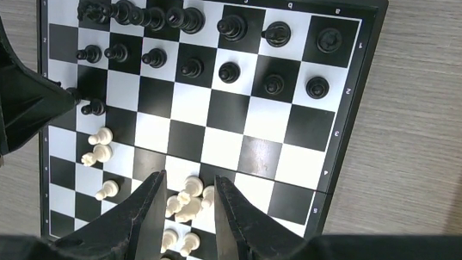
gripper close to the black pawn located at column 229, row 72: should it move right or left to back off?
Left.
are your jaws right of the board located at column 278, row 144?
No.
Picture-wise, does getting the board located at column 278, row 144 to the black pawn require moving it down or up?
Up.
